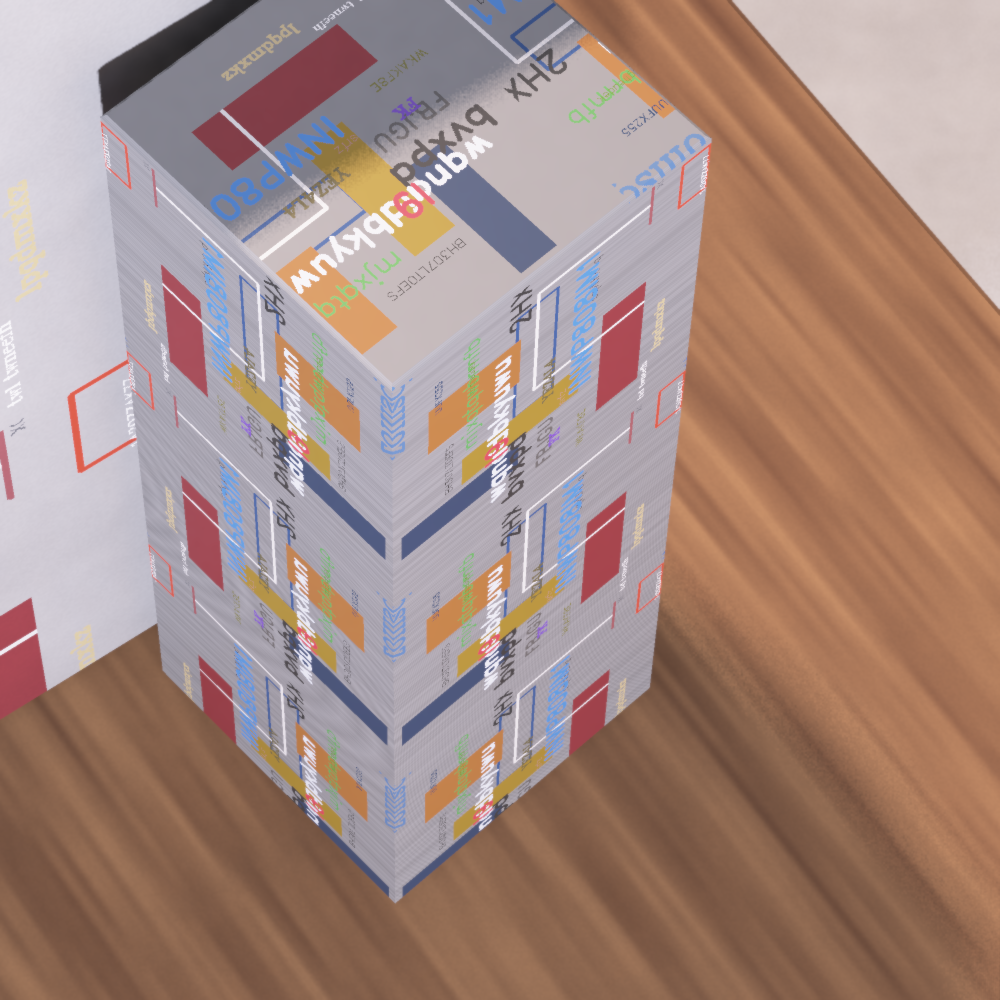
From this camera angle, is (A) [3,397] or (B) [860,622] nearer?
(A) [3,397]

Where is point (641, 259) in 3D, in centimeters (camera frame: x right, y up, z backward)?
(2.4, 4.1, -71.4)

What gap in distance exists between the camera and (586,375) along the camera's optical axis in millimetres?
732

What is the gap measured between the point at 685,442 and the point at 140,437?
0.159 m

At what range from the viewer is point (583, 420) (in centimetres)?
74.6

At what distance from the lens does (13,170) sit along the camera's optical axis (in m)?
0.715

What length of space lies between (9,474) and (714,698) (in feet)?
0.549

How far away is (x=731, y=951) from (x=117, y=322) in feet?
0.612

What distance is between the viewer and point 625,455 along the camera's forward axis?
2.537 feet

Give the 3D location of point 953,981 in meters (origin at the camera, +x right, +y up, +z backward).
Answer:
(0.091, -0.097, -0.849)

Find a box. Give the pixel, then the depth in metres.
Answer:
[406,395], 0.680 metres

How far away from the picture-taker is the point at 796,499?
0.903 metres

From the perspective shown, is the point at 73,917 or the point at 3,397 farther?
the point at 73,917

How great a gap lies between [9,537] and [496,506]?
0.118 m

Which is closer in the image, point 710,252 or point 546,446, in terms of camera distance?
point 546,446

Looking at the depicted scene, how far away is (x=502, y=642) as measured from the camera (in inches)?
31.27

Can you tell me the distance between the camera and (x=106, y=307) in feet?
2.527

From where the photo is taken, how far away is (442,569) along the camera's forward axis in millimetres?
745
